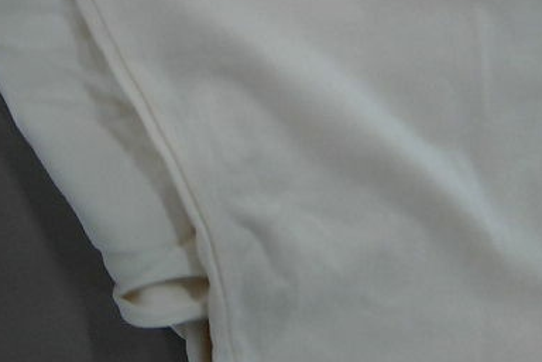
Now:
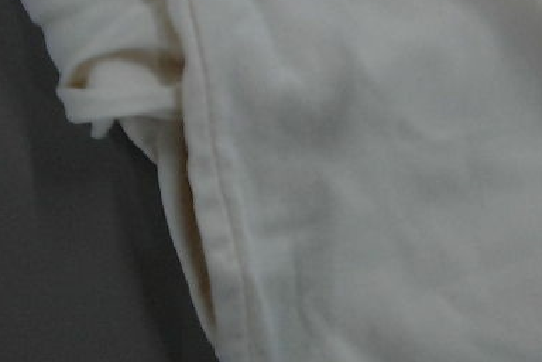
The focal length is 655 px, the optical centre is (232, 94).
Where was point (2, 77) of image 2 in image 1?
[69, 278]
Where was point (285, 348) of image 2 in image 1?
out of view
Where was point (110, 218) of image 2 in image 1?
out of view
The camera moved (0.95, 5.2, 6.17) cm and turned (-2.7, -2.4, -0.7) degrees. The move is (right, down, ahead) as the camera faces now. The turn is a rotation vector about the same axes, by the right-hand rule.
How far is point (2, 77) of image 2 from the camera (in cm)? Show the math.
In image 1: (69, 278)
Lens distortion: small
With the camera's turn undone = (69, 278) rotated by (2.7, 2.4, 0.7) degrees = (98, 242)
Disparity in y = 242 - 77 = 165 px
Pixels from centre = 242 - 94 = 148 px
Depth = (focal length × move down - pixels from centre × move ahead) / disparity = (655 × 5.2 - 148 × 6.17) / 165 = (3406 - 913.16) / 165 = 2492.84 / 165 = 15.1 cm
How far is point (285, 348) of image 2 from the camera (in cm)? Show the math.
In image 1: out of view, so can't triangulate
Depth ≈ 15.2 cm
